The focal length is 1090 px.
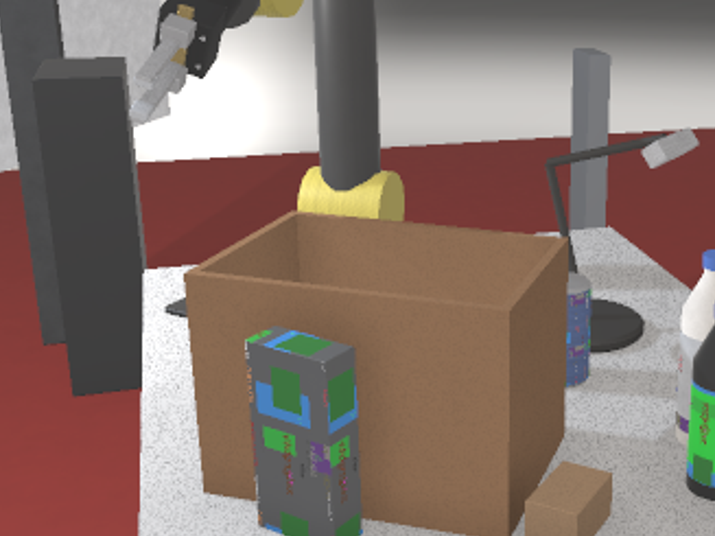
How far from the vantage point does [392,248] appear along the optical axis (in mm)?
1136

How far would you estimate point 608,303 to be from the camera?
56.21 inches

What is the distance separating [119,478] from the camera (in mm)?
2791

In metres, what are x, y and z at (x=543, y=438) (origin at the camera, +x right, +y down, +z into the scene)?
(0.179, 0.166, 1.047)

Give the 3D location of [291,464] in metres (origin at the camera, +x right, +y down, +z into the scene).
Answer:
(-0.053, 0.168, 0.972)

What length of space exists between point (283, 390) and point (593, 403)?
0.409 m

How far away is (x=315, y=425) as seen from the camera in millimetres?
938

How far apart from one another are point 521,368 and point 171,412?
0.458m

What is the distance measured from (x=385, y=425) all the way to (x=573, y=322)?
324mm

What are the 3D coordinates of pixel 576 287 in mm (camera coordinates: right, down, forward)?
(243, 23, 1201)

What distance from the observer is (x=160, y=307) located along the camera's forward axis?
1544 millimetres

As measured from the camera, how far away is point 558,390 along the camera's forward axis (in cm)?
108.7

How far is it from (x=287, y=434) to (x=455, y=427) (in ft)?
0.467

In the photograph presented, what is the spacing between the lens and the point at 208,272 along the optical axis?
1.012 metres

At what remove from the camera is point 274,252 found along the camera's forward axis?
113.7 centimetres

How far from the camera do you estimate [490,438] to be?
3.077ft
